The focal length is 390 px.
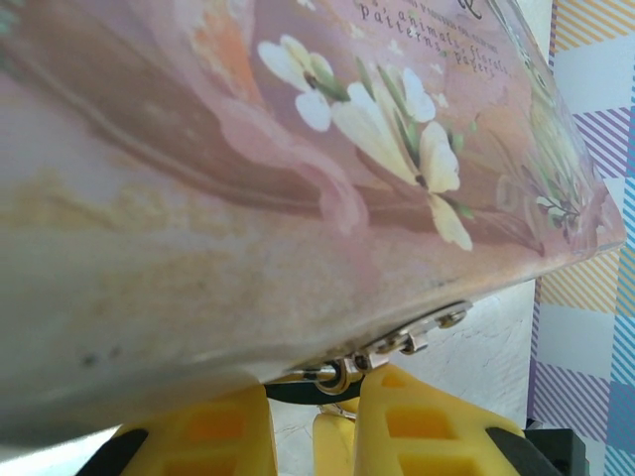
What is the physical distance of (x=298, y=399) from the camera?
0.246ft

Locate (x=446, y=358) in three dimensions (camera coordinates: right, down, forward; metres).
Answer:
(0.124, 0.110, 0.356)

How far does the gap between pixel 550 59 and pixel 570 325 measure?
374 millimetres

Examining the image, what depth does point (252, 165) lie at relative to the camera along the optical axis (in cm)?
4.8

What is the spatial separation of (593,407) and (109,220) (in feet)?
2.181

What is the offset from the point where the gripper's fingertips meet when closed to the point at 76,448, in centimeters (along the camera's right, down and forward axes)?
(-9.6, 5.0, 6.3)

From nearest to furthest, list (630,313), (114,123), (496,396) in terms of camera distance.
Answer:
1. (114,123)
2. (496,396)
3. (630,313)

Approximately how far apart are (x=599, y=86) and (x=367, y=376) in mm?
603

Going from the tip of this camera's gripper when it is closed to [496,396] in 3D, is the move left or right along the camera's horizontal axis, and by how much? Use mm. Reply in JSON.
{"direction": "right", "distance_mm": 210}

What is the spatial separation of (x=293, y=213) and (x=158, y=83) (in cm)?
2.3

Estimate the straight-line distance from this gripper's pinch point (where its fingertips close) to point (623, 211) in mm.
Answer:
565

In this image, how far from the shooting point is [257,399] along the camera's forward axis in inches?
2.82

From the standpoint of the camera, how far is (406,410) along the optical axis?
2.70 inches

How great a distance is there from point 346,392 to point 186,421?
31mm

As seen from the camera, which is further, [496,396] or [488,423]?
[496,396]

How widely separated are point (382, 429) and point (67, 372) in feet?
0.155

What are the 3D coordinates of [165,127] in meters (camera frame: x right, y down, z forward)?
(-0.017, -0.013, 0.045)

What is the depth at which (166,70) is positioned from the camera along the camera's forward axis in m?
0.047

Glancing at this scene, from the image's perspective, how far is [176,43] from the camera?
0.161ft

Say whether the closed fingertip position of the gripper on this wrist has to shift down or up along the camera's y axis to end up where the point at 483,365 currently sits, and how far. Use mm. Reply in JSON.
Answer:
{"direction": "down", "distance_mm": 99}

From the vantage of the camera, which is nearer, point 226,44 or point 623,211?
point 226,44

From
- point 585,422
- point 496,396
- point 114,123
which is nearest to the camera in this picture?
point 114,123

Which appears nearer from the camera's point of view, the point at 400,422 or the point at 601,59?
the point at 400,422

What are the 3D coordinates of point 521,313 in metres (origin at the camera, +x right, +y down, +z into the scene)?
(0.258, 0.092, 0.477)

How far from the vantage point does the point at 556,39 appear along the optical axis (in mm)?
537

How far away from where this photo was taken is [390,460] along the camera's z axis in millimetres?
57

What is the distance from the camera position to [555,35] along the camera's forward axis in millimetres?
537
